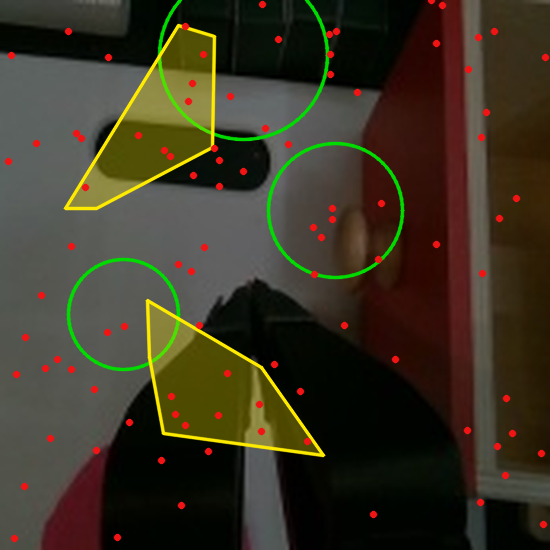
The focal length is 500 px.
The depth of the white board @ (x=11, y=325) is 0.207 m.
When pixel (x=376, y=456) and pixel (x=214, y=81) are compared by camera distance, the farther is pixel (x=214, y=81).
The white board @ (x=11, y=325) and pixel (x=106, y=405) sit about 0.050 m from each other.
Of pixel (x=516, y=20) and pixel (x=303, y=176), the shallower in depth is pixel (x=516, y=20).
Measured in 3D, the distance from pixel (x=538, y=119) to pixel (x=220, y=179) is 0.136 m.
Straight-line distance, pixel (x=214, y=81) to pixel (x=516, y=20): 0.128 m.
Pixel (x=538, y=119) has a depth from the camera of 0.216 m.
